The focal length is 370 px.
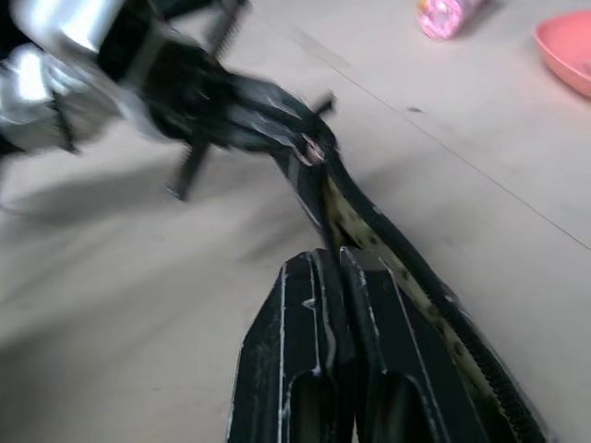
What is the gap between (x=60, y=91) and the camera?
10.01 inches

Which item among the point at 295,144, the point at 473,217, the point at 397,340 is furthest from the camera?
the point at 473,217

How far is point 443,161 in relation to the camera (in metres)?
0.301

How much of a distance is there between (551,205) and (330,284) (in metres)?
0.256

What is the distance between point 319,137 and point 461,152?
0.199 metres

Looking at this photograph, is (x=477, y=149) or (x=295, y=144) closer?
(x=295, y=144)

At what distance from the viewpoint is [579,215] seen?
248mm

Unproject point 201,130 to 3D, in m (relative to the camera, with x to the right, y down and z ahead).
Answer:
(-0.047, -0.048, 0.190)

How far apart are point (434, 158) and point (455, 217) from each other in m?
0.065

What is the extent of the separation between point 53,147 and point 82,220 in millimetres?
68

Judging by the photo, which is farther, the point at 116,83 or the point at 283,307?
the point at 116,83

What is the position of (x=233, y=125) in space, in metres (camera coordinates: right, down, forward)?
(-0.028, -0.047, 0.177)

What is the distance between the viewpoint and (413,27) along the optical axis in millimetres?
462

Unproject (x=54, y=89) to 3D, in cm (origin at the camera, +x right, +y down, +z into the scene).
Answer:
(-16.6, -9.3, 25.4)

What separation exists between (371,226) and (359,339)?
59 mm

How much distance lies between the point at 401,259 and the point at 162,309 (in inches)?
7.63

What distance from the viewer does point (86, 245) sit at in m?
0.307

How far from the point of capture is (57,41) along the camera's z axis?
5.96 inches

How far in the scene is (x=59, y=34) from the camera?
149mm

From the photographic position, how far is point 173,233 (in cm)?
29.5

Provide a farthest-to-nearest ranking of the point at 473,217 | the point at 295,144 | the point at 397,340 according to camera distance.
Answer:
1. the point at 473,217
2. the point at 295,144
3. the point at 397,340

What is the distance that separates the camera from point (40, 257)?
308mm
